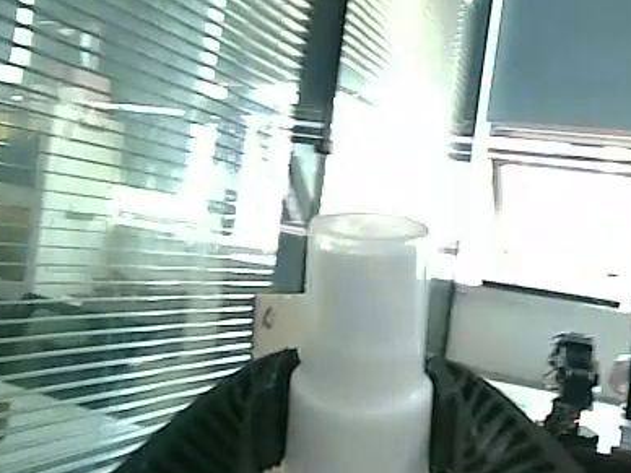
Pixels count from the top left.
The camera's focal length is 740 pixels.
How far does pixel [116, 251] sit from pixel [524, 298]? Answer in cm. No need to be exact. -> 186
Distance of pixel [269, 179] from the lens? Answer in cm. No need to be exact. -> 122
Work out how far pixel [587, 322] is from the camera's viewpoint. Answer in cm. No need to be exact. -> 244
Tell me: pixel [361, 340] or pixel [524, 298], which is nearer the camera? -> pixel [361, 340]
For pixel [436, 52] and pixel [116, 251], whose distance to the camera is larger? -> pixel [436, 52]
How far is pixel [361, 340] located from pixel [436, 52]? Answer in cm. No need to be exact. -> 176
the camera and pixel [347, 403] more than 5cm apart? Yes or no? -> yes
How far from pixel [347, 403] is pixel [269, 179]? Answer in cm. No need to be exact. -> 111
